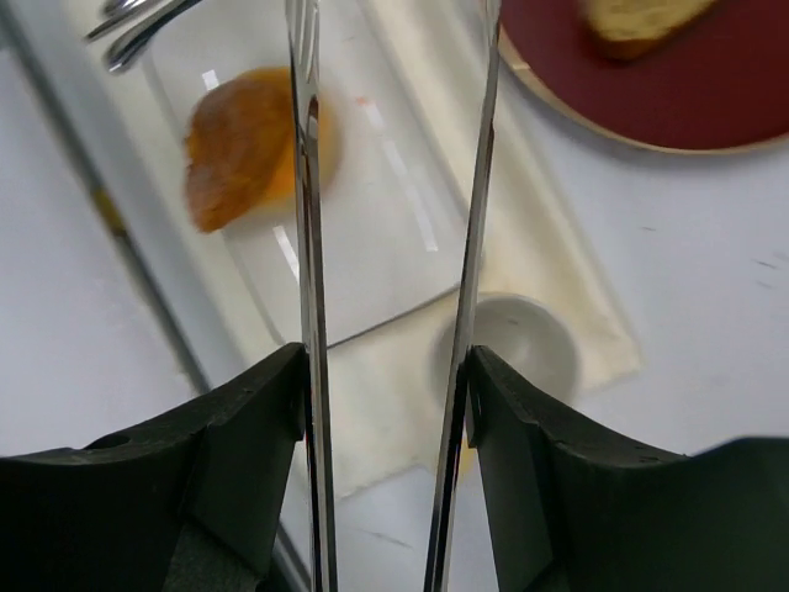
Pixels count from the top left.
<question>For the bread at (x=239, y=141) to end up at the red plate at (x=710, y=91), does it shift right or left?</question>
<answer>right</answer>
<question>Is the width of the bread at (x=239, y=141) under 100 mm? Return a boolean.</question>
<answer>true</answer>
